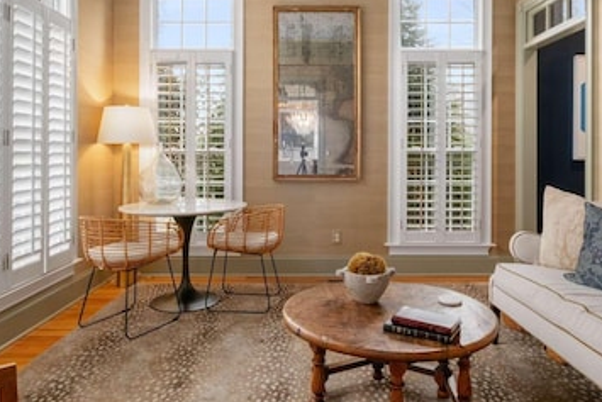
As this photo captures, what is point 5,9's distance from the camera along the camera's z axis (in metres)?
2.61

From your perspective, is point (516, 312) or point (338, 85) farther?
point (338, 85)

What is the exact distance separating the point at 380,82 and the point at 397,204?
3.85 ft

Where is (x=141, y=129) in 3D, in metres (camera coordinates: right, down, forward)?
(-1.31, -0.60, 3.63)

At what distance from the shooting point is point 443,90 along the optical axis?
4.06 metres

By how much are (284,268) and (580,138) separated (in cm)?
315

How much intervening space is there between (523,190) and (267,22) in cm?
287

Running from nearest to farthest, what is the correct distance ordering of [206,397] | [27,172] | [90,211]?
[206,397]
[27,172]
[90,211]

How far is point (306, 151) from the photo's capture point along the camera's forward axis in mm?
4153

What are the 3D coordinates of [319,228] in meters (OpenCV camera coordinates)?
(0.19, 0.24, 4.25)

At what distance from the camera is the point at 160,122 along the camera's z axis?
13.8 ft

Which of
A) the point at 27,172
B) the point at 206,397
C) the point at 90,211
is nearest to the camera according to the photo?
the point at 206,397

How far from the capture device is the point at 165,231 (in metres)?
3.56

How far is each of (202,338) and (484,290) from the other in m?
2.34

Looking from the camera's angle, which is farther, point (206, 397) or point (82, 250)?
point (82, 250)

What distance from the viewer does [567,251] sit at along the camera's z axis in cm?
259

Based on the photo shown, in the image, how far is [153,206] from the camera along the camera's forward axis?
3.46m

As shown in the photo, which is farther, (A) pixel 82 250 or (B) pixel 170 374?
(A) pixel 82 250

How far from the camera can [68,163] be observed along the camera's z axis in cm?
337

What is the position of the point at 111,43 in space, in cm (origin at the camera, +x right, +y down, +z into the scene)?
(-178, -150, 407)

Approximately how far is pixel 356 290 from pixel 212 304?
5.81ft

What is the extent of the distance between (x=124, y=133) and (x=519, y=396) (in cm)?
321

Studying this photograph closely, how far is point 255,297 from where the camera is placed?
369cm
